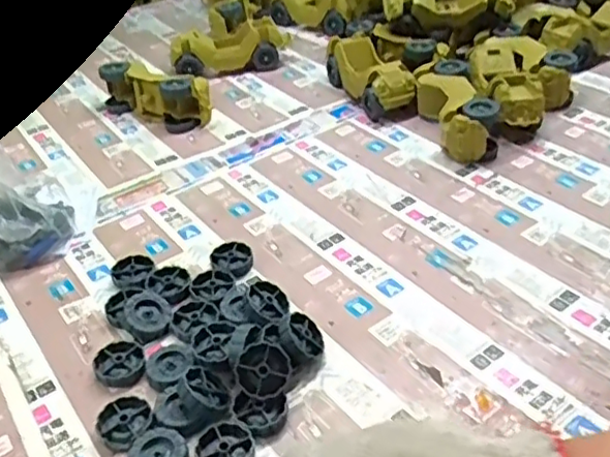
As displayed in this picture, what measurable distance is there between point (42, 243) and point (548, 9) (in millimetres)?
687

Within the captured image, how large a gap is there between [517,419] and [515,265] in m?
0.158

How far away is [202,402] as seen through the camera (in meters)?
0.442

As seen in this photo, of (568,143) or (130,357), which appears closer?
(130,357)

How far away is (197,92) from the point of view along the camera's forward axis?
2.598ft

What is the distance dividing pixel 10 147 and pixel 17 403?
1.405 ft

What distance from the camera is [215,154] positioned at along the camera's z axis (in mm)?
755

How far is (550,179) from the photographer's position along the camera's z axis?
0.657 m

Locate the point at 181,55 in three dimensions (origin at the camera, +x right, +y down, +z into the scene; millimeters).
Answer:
(-174, -244, 901)

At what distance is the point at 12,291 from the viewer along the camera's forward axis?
1.904 ft

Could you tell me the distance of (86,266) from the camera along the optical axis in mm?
609

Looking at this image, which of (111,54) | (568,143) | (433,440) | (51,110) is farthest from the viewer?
(111,54)

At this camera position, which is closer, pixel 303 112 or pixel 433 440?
pixel 433 440

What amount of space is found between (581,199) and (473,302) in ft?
0.600

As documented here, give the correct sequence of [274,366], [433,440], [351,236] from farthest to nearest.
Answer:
[351,236] > [274,366] > [433,440]

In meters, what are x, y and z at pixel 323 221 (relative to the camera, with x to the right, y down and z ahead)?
(0.018, -0.007, 0.636)

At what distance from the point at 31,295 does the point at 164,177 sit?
0.209 m

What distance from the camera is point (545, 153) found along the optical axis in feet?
2.284

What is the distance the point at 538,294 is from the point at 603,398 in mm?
106

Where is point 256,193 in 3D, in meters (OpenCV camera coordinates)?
(-0.052, -0.037, 0.686)

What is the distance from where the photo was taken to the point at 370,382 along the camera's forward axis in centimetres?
47.9

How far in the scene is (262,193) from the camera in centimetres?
68.3

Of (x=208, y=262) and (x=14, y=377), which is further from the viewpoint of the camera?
(x=208, y=262)
